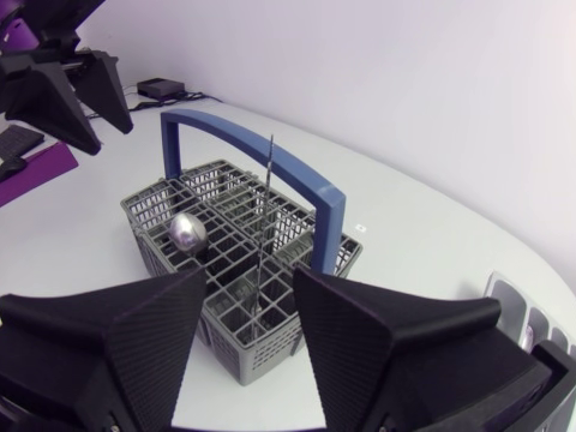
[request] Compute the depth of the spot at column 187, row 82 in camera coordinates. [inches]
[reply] 39.4 in.
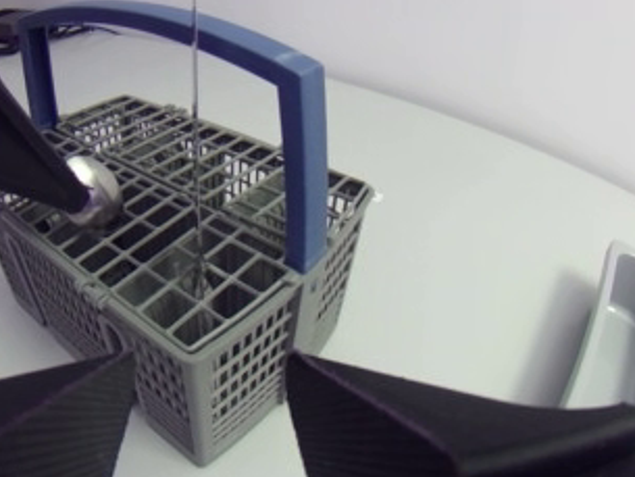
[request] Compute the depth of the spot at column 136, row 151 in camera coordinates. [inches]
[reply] 10.7 in.
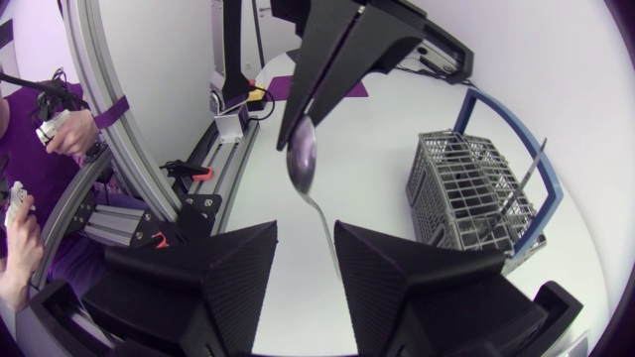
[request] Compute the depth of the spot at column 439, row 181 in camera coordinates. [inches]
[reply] 9.4 in.
